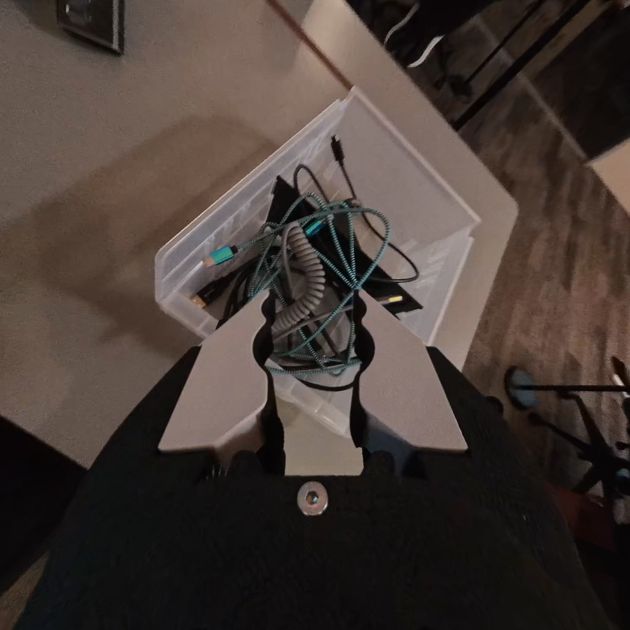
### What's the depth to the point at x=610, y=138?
268.0 cm

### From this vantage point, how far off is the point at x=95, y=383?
21.9 cm

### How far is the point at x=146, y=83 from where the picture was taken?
29.9 cm

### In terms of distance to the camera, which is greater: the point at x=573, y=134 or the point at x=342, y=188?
the point at x=573, y=134

